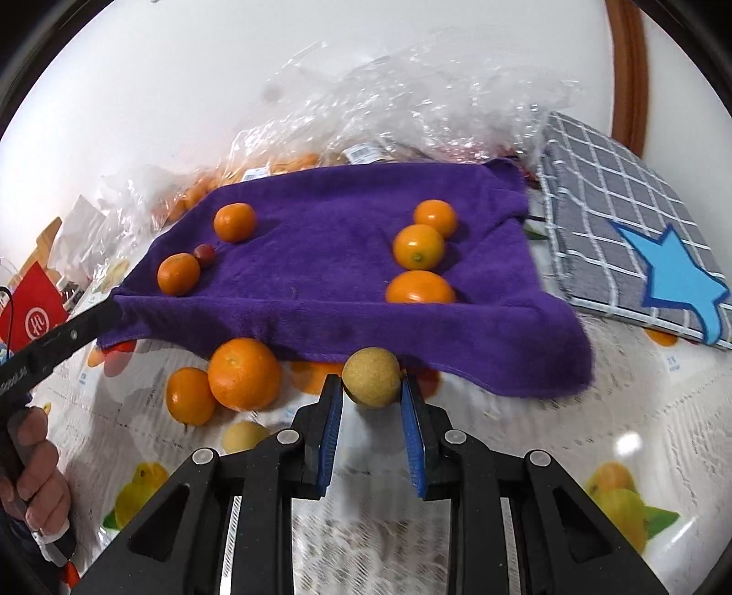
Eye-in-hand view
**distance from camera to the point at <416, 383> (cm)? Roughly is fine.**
11

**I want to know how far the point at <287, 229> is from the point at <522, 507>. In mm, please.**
271

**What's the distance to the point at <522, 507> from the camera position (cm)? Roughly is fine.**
6

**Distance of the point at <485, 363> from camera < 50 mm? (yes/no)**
No

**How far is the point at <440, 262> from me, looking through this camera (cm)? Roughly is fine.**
19

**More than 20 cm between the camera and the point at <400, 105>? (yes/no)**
Yes

